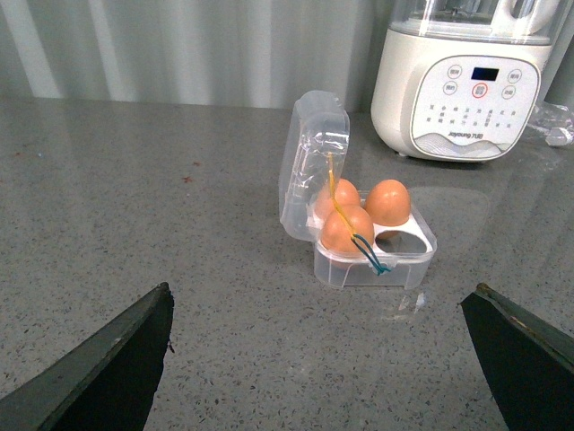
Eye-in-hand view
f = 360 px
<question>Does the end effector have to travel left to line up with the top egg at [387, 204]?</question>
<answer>No.</answer>
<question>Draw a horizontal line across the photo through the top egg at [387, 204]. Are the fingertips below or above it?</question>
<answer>Below.</answer>
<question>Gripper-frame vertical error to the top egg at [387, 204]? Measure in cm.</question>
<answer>7.4 cm down.</answer>
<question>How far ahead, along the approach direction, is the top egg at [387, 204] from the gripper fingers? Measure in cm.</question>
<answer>19.9 cm.</answer>
